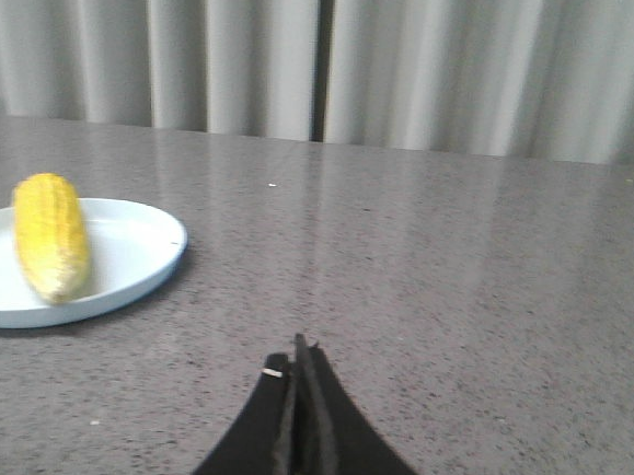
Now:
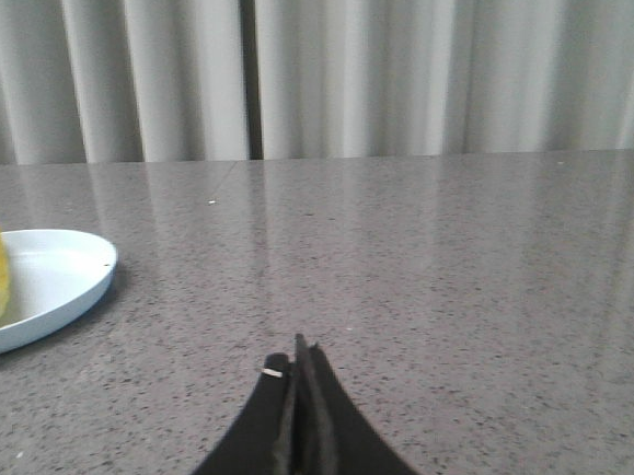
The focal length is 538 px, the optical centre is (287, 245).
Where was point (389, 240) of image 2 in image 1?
[445, 247]
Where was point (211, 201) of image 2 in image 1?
[272, 184]
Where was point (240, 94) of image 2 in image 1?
[309, 75]
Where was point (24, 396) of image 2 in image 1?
[98, 366]
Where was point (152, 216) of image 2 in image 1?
[215, 193]
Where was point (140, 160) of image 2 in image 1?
[205, 129]
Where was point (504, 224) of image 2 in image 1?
[564, 244]
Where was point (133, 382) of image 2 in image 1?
[195, 365]
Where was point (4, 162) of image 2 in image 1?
[76, 118]
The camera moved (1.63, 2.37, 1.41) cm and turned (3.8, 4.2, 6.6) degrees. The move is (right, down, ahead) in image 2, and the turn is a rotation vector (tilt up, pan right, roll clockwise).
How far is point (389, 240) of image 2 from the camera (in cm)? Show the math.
In image 1: (445, 247)
Lens distortion: small
Without the rotation = (445, 247) rotated by (-3.8, -4.2, -6.6) degrees = (404, 267)
Disparity in y = 267 - 240 = 27 px
Pixels from centre = 267 - 245 = 22 px
Depth = (focal length · move down - pixels from centre · move ahead) / disparity = (538 · 2.37 - 22 · 1.41) / 27 = (1275.06 - 31.02) / 27 = 1244.04 / 27 = 46.1 cm
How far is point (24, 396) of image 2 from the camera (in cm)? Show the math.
In image 1: (98, 366)
Lens distortion: small
Without the rotation = (98, 366) rotated by (-3.8, -4.2, -6.6) degrees = (67, 433)
Disparity in x = 67 - 24 = 43 px
Pixels from centre = 67 - 287 = -220 px
Depth = (focal length · move right - pixels from centre · move ahead) / disparity = (538 · 1.63 - (-220) · 1.41) / 43 = (876.94 - (-310.2)) / 43 = 1187.14 / 43 = 27.6 cm
